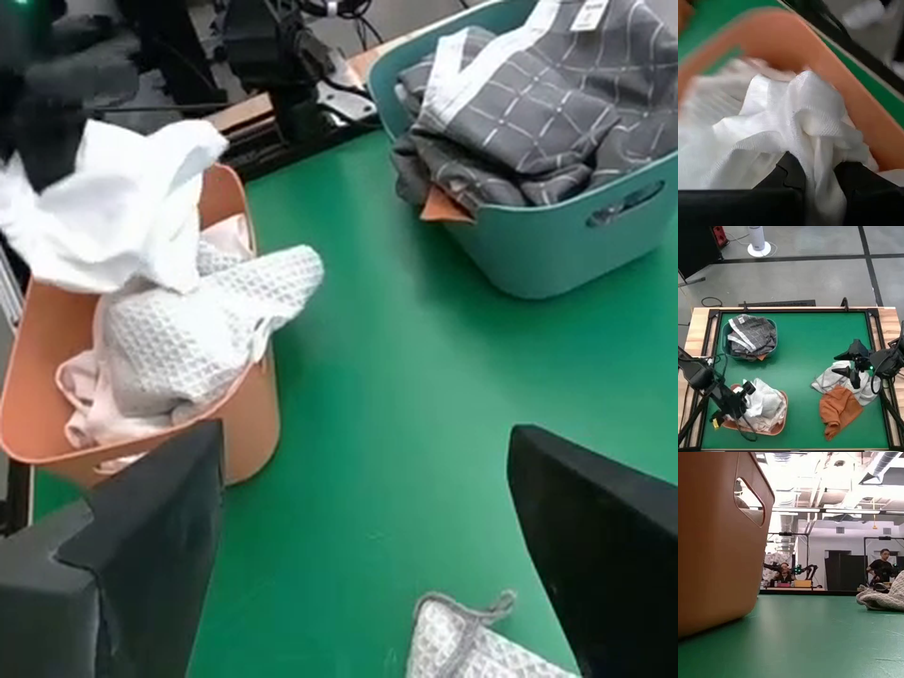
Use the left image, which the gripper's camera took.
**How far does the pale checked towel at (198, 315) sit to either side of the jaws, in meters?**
0.089 meters left.

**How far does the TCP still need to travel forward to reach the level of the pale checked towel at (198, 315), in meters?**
Around 0.298 meters.

